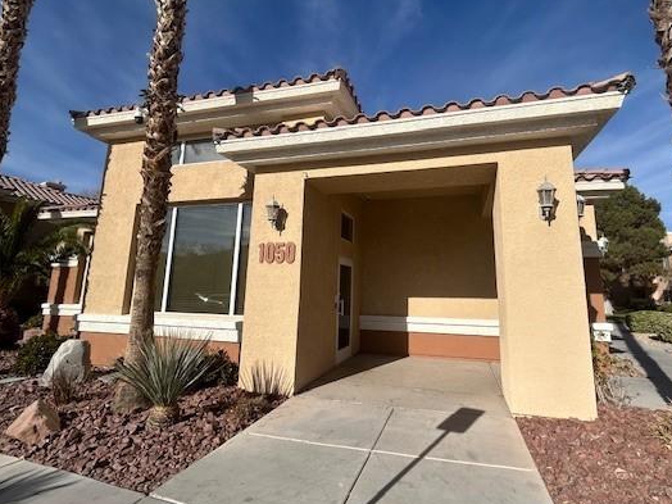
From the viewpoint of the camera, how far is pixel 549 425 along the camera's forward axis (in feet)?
16.8

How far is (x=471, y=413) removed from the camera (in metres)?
5.78

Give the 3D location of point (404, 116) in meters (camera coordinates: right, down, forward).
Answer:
(1.24, -2.43, 6.02)

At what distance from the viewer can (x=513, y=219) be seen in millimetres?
5681

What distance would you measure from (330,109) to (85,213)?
9599 mm

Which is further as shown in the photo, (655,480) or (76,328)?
(76,328)

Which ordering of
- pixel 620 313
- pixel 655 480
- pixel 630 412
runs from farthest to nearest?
1. pixel 620 313
2. pixel 630 412
3. pixel 655 480

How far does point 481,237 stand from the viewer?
9244mm

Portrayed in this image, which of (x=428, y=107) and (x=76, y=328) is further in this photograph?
(x=76, y=328)

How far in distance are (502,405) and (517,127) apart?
474 centimetres

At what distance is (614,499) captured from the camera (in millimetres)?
3397

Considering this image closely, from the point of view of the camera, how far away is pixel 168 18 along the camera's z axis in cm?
653

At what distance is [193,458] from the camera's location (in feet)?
15.3

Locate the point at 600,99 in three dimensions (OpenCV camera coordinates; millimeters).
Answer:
(4053, -2336, 4933)

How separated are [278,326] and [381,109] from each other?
4.53 metres

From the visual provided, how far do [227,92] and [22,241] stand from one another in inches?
328

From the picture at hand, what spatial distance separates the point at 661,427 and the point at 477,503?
3.11 meters

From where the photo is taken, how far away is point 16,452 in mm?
4969

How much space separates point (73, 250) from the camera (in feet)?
38.9

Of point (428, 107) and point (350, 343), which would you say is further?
point (350, 343)

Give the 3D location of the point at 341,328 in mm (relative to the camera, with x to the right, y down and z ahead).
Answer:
(194, 2016, 9437)

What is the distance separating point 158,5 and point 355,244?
684 cm

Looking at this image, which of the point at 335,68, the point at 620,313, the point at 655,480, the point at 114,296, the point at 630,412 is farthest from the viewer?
the point at 620,313
